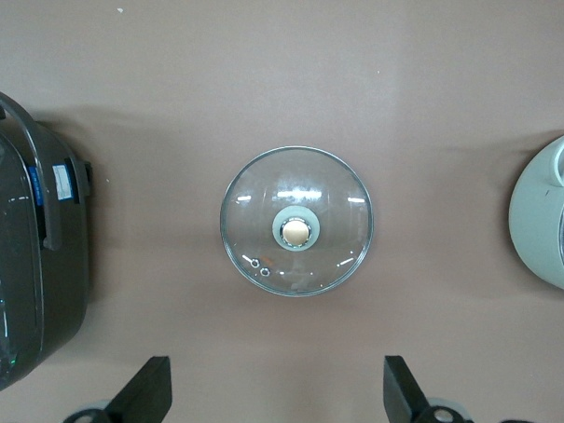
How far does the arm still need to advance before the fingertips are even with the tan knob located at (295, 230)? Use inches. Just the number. 13.7
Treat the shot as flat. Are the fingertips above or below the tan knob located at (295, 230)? below
